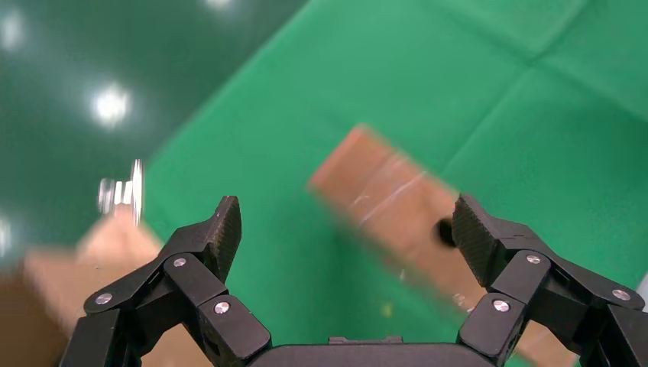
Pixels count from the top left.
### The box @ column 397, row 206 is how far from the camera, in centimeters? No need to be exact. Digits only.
21

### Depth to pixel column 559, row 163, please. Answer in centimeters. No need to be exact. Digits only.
44

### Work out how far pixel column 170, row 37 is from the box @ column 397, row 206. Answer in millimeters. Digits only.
469

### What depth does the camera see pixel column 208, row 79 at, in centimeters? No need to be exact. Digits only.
49

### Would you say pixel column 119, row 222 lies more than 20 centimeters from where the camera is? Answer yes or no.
Yes

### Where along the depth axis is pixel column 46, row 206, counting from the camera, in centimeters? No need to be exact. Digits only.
46

